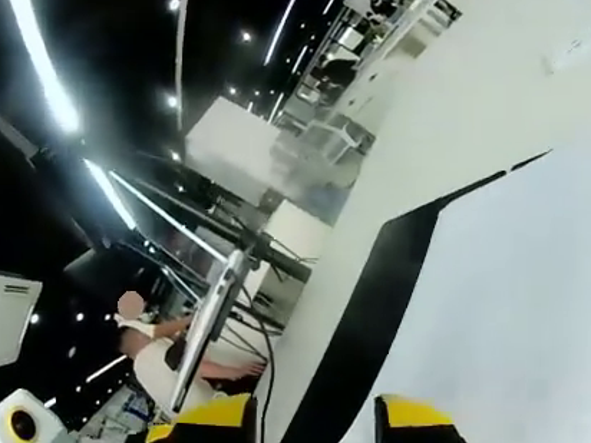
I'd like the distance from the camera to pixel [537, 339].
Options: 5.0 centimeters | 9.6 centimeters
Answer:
9.6 centimeters
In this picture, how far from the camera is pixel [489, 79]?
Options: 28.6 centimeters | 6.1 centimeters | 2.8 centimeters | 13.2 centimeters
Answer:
28.6 centimeters
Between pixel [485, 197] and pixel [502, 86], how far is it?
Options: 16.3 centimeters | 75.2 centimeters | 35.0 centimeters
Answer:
16.3 centimeters
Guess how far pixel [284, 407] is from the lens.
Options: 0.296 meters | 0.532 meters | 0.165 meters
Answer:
0.296 meters
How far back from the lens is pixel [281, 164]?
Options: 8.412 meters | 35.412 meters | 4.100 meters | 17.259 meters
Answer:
4.100 meters
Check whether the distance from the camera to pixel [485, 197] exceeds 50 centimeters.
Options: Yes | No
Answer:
No
